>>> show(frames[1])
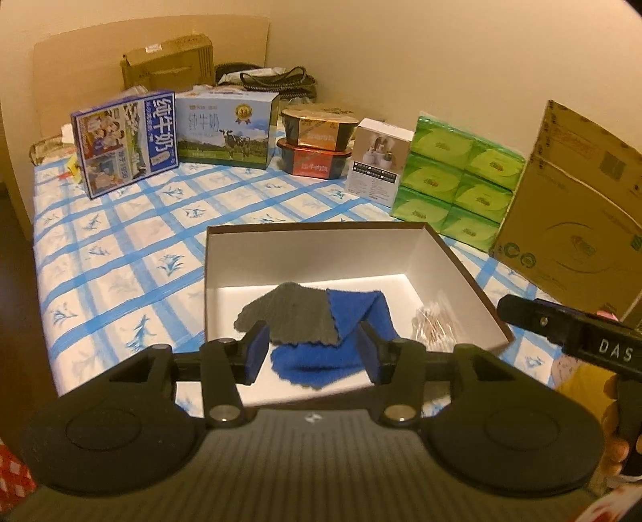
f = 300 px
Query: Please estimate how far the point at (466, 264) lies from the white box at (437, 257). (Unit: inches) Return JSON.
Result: {"result_in": 7.9}
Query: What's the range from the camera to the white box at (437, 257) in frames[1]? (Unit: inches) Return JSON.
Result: {"result_in": 17.4}
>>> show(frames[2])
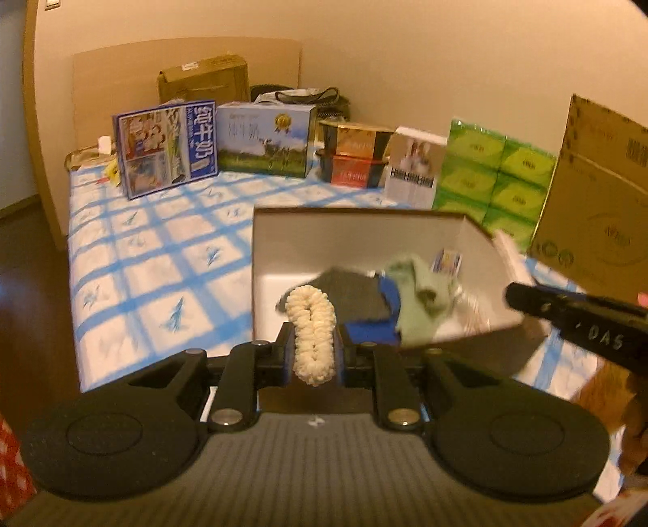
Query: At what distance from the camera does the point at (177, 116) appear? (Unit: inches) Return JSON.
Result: {"result_in": 25.8}
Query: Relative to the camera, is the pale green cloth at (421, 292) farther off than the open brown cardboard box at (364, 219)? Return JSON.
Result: {"result": false}
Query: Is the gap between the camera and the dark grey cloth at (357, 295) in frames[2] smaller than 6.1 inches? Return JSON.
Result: {"result": false}
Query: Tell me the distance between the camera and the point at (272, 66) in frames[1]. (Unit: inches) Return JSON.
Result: {"result_in": 61.2}
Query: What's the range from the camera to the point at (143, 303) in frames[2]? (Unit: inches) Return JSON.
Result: {"result_in": 14.9}
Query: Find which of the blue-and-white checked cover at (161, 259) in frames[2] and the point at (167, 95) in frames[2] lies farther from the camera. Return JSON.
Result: {"result": "point at (167, 95) in frames[2]"}
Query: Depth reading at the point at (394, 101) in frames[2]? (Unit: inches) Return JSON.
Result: {"result_in": 50.9}
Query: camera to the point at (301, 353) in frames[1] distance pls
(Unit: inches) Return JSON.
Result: {"result_in": 14.0}
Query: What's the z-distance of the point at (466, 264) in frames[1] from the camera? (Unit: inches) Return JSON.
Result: {"result_in": 23.2}
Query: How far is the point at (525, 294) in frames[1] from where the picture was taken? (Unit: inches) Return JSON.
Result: {"result_in": 20.8}
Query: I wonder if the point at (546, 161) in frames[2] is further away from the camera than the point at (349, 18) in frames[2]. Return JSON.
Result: {"result": false}
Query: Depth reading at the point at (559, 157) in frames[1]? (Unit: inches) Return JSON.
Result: {"result_in": 16.8}
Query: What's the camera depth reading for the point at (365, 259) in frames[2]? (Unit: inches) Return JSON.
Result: {"result_in": 18.3}
